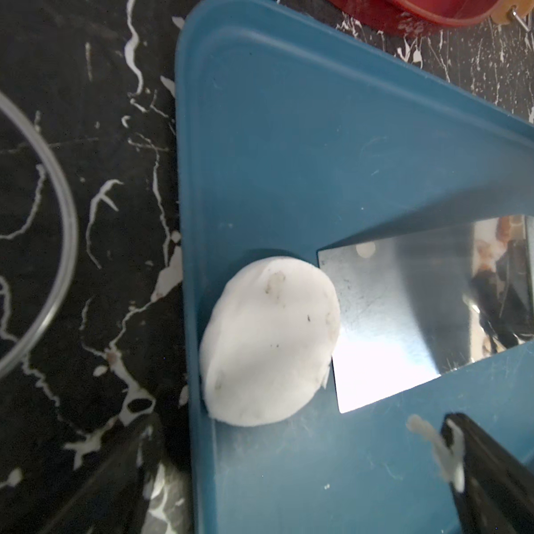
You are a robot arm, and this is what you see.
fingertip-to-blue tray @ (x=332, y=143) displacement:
Right: 13 millimeters, up: 71 millimeters and forward: 88 millimeters.
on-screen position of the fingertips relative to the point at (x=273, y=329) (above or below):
Below.
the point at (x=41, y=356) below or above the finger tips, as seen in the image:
Above.
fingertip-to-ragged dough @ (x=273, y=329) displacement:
Left: 12 millimeters, up: 16 millimeters and forward: 27 millimeters.
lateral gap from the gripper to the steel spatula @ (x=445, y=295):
Right: 80 millimeters.
